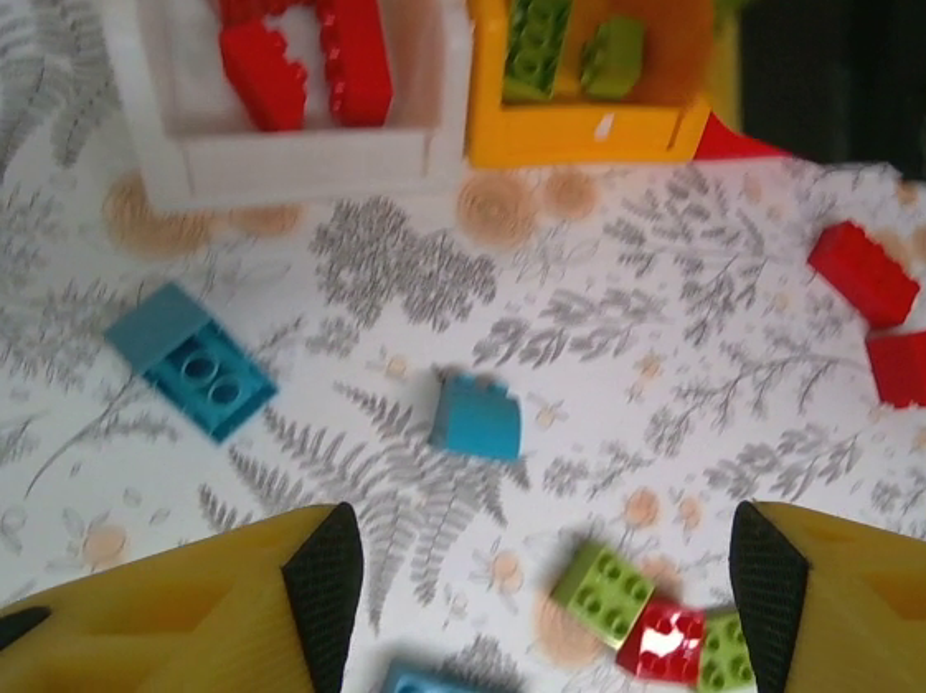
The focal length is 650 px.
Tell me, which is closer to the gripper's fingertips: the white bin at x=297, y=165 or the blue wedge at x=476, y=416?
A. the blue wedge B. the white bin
A
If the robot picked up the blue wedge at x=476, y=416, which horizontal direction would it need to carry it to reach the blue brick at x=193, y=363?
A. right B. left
B
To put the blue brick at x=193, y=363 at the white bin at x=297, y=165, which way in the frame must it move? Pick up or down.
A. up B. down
A
